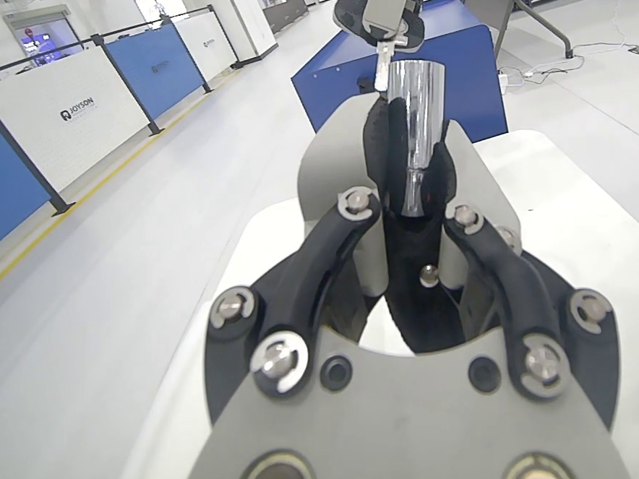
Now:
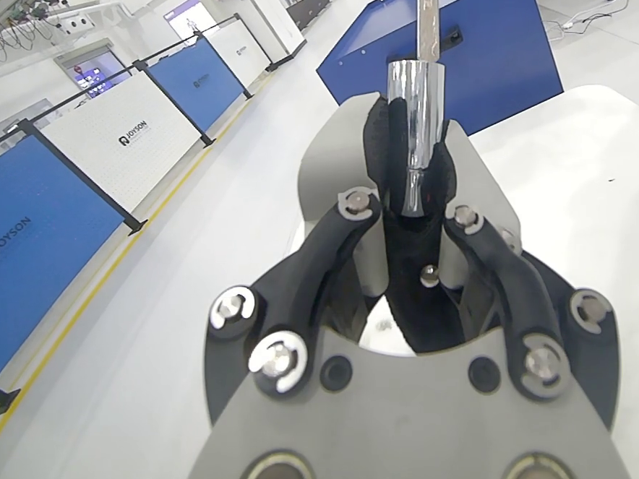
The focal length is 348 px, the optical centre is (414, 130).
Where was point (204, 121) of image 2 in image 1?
[155, 109]
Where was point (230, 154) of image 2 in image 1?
[177, 147]
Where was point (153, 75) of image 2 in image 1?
[110, 52]
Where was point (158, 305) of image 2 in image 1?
[75, 293]
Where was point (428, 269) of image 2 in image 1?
moved
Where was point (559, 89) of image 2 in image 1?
[504, 130]
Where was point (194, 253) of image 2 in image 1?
[122, 244]
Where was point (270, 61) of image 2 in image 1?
[237, 58]
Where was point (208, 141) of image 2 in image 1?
[155, 130]
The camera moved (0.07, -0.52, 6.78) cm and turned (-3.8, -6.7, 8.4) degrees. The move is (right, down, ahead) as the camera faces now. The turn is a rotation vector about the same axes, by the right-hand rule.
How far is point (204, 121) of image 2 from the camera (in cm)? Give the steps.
In image 1: (155, 109)
Lens distortion: too large to triangulate
Depth by eye: about 424.5 cm
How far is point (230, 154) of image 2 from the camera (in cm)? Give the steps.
In image 1: (177, 147)
Lens distortion: too large to triangulate
Depth by eye: about 342.5 cm
